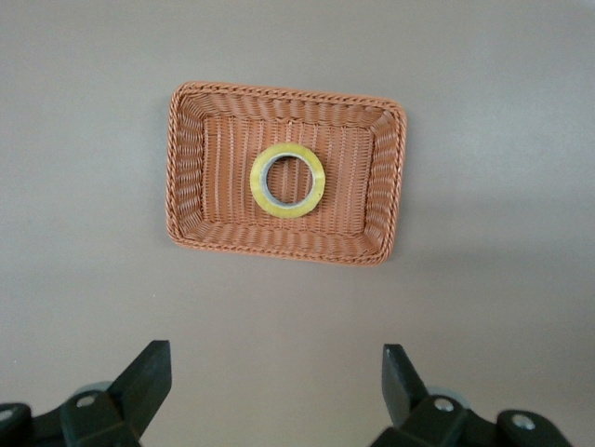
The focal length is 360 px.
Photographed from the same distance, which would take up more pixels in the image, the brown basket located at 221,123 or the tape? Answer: the brown basket
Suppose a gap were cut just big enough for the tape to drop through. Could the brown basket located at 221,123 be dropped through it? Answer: no
